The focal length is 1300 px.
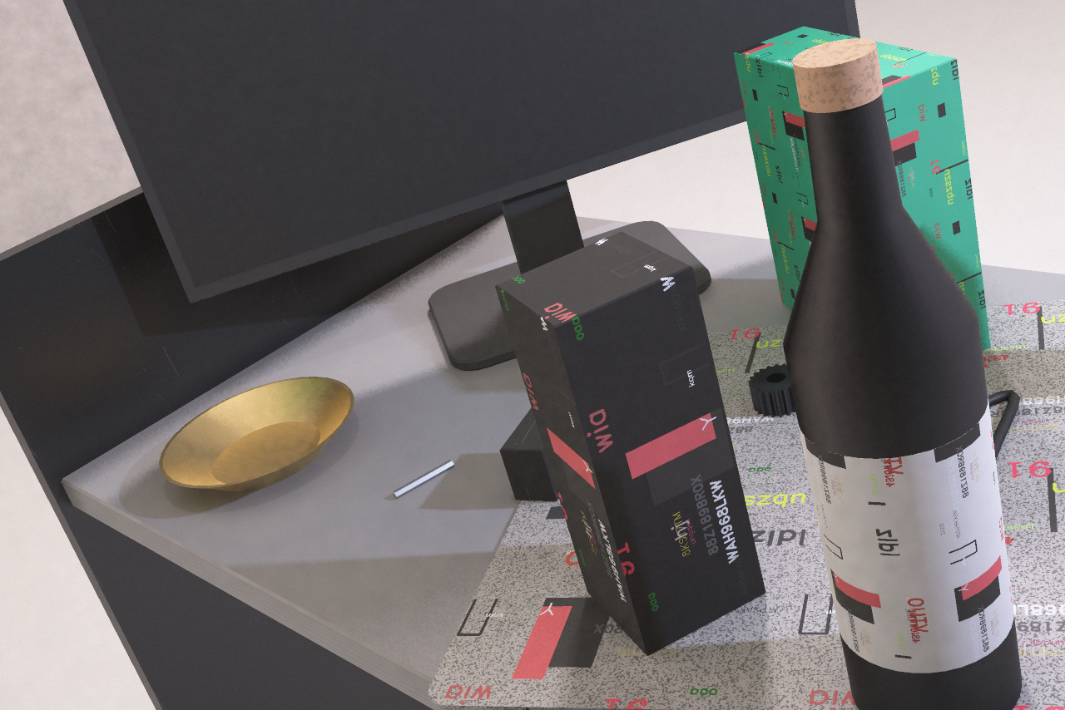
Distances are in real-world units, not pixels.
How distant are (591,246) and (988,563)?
0.794 ft

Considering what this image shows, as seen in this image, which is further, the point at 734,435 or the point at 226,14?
the point at 226,14

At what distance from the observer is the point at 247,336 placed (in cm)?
113.3

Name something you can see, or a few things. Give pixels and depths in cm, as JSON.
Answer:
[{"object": "bottle", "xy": [894, 420], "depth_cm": 49.6}, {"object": "monitor", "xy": [409, 123], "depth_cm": 100.6}]

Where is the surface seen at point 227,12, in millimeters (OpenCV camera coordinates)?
(-221, -249, 946)

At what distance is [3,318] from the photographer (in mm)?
986

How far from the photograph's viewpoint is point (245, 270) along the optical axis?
1025 mm

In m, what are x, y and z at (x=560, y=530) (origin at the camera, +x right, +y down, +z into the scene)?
(0.017, 0.106, 0.788)

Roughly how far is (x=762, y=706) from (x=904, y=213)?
0.255 m

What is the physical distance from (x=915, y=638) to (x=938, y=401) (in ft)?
0.371

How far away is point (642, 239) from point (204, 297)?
0.374 m

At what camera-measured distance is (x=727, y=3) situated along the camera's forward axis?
1.022 meters

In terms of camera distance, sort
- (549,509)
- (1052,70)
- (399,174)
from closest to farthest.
(549,509), (399,174), (1052,70)

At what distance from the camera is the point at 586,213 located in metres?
3.166

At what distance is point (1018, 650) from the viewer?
60.4 cm

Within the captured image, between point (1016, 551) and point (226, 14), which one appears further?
point (226, 14)

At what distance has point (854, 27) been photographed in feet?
3.455

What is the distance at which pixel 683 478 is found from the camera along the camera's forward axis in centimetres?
63.9
